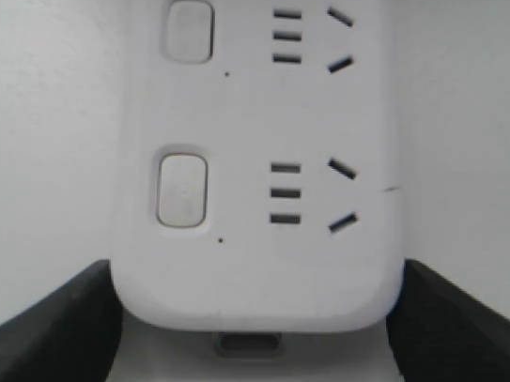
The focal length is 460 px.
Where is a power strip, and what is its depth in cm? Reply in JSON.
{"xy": [257, 222], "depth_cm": 10.9}
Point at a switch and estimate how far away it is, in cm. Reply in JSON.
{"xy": [182, 187], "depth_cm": 11.0}
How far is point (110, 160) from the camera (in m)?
0.136
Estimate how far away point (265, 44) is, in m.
0.120
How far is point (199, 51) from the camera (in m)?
0.118
